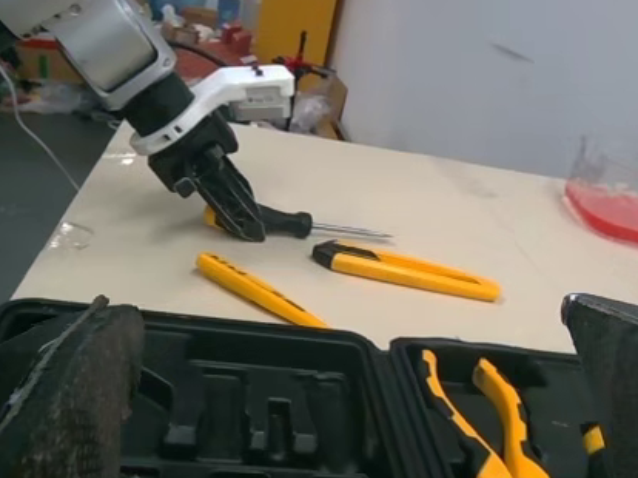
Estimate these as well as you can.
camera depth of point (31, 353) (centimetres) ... 7.0
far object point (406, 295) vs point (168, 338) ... point (406, 295)
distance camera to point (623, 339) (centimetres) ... 8.2
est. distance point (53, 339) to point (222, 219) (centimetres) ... 37.9
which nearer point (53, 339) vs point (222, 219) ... point (53, 339)
